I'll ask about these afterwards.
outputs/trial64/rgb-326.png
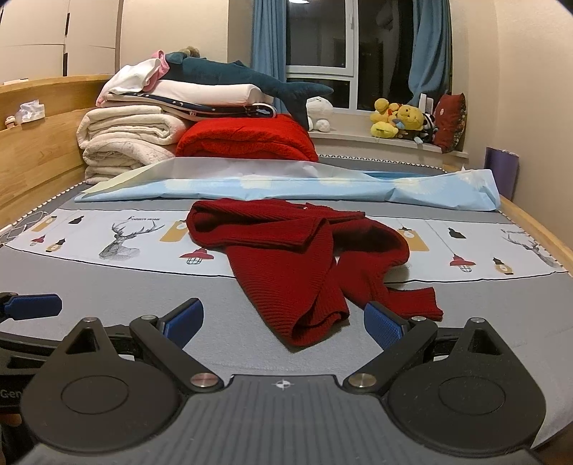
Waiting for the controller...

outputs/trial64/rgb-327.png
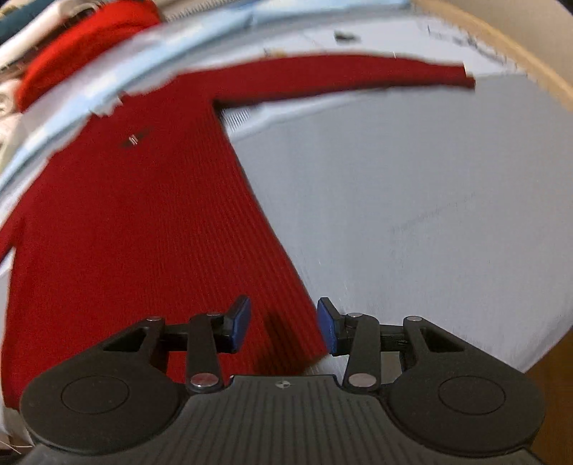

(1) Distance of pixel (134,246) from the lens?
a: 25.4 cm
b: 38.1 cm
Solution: a
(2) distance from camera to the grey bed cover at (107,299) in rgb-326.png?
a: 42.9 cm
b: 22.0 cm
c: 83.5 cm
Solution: a
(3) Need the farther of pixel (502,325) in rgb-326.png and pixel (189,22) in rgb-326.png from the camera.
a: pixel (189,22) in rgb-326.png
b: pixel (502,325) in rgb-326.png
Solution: a
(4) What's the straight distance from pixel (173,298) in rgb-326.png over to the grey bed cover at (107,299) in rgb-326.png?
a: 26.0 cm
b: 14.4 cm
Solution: b
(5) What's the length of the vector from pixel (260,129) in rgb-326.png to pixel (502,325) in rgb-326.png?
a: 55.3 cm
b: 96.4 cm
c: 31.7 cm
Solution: b
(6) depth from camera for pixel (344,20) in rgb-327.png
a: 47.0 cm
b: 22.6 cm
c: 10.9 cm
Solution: a
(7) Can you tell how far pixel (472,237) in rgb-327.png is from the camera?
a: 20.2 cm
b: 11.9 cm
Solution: a
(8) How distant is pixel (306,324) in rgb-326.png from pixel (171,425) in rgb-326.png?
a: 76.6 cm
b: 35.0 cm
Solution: b
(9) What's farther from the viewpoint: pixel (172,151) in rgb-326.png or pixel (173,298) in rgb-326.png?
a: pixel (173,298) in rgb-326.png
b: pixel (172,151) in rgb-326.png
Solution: b
